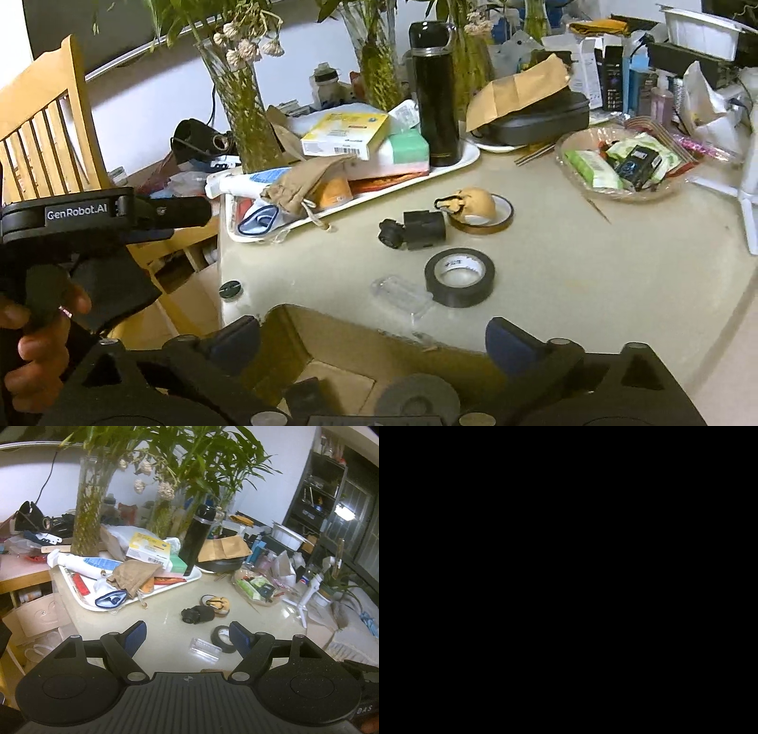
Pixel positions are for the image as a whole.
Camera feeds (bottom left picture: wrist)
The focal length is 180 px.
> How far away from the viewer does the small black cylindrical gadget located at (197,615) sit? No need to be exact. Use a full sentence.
The camera depth at the small black cylindrical gadget located at (197,615) is 16 inches.
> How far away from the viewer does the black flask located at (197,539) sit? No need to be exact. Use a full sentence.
From where the picture was taken, the black flask located at (197,539) is about 21 inches away.
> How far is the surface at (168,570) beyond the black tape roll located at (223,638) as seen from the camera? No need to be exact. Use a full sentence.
The surface at (168,570) sits deeper in the scene than the black tape roll located at (223,638), by 4 inches.
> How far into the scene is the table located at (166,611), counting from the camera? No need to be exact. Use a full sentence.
The camera depth at the table located at (166,611) is 17 inches.
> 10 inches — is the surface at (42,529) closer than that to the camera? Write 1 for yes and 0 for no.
0
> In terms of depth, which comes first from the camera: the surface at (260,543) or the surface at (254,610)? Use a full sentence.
Of the surface at (260,543) and the surface at (254,610), the camera is closer to the surface at (254,610).
